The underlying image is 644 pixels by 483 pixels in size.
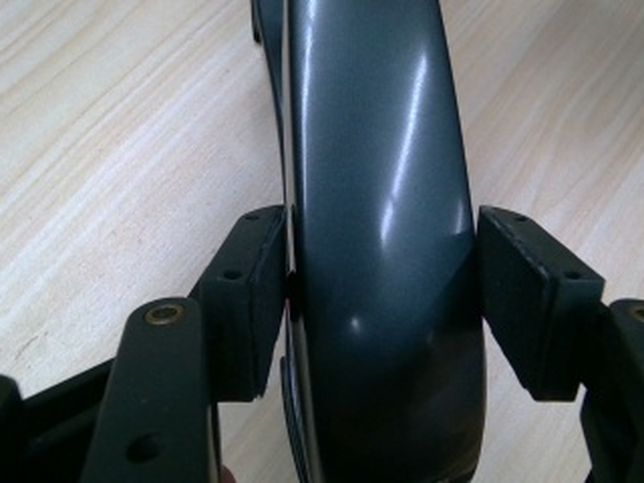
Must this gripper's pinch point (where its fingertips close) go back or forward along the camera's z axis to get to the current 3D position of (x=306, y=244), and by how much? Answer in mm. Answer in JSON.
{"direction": "back", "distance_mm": 24}

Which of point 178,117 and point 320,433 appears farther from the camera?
point 178,117

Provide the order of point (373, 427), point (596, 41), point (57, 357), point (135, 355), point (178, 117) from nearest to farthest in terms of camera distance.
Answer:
point (135, 355), point (373, 427), point (57, 357), point (178, 117), point (596, 41)

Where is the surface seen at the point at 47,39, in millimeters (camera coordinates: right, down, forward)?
(-110, -81, 182)

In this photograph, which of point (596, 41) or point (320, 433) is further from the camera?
point (596, 41)

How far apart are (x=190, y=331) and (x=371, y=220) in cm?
4.0

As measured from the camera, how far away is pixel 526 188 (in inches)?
6.87

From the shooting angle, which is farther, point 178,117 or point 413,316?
point 178,117

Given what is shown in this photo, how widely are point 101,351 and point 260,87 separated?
0.12 metres

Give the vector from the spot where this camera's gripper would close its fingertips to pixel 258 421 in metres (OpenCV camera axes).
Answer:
(-0.039, 0.053, 0.035)

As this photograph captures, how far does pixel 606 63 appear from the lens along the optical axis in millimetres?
193

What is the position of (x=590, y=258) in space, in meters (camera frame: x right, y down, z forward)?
(0.108, 0.007, 0.168)

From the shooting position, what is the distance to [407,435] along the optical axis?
0.09m

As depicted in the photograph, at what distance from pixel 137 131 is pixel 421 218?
0.427 feet

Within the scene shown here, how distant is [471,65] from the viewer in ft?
0.62

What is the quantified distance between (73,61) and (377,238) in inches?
6.32

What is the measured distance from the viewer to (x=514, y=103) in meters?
0.18

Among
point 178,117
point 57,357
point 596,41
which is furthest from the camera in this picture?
point 596,41

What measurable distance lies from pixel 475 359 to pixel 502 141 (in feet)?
0.40

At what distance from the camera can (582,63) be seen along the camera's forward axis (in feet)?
0.63

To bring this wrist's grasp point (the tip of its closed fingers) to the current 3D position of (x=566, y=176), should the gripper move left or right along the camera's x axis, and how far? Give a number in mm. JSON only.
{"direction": "right", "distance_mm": 86}

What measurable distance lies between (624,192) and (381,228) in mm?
148

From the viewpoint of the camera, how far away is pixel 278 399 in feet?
0.49

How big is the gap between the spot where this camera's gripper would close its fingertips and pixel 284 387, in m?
0.06

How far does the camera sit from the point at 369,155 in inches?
3.43

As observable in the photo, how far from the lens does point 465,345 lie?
0.09 meters

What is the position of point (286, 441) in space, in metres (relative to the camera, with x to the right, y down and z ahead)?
(-0.011, 0.067, 0.146)
